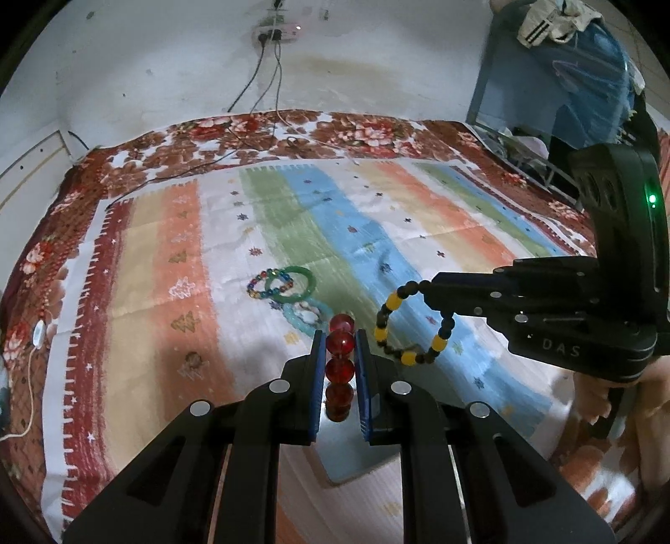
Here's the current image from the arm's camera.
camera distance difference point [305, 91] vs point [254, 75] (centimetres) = 13.2
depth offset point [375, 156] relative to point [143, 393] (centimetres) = 65.5
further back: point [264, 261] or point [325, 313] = point [264, 261]
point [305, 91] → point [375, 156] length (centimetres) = 45.9
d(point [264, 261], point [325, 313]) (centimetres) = 14.0
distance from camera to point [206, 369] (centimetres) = 25.9
